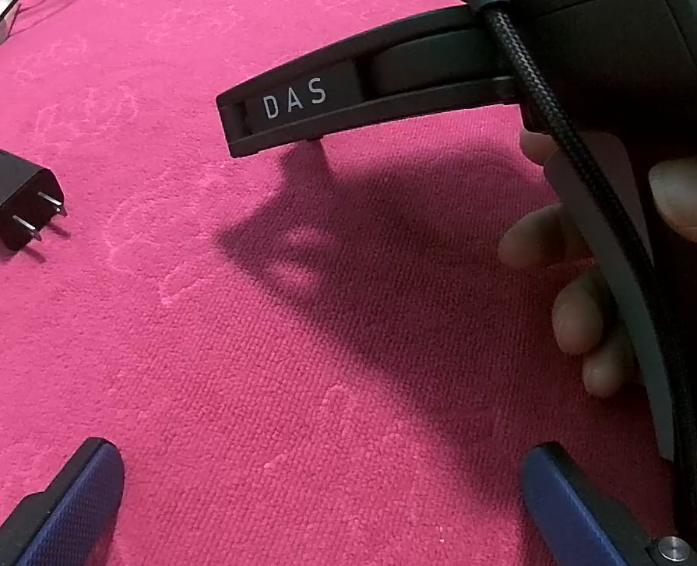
Prompt: How far is it from pixel (539, 274) over to pixel (212, 503)? Give it in cm.
Response: 12.1 cm.

Prompt: What's the camera's distance to pixel (539, 274)? Give it in cm.
Response: 15.1 cm.

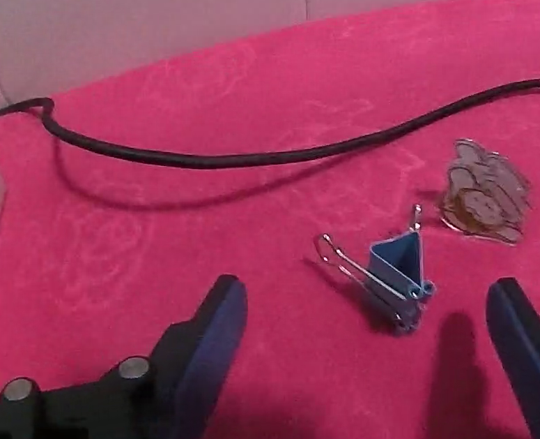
Prompt: How far is it from pixel (521, 28) over to pixel (353, 162)? Give it in cm.
Response: 15.6 cm.

Prompt: What's the camera's distance to pixel (521, 28)? Give it in cm.
Response: 21.0 cm.

